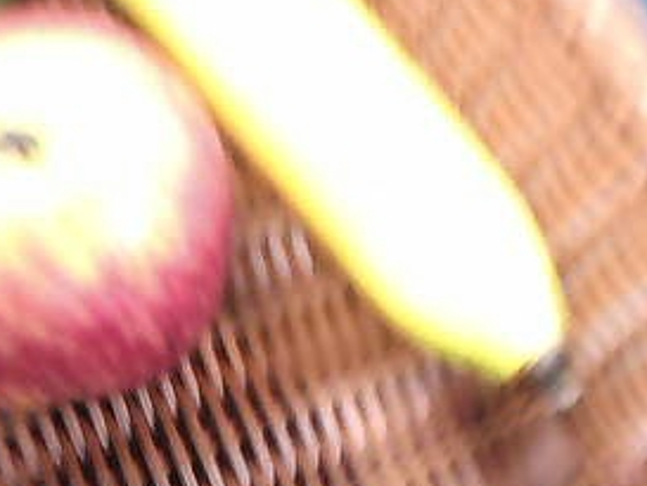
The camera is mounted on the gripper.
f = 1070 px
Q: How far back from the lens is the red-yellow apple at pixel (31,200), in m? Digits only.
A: 0.175
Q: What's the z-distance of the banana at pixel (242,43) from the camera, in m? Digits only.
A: 0.214
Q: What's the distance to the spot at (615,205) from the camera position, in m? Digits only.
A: 0.209
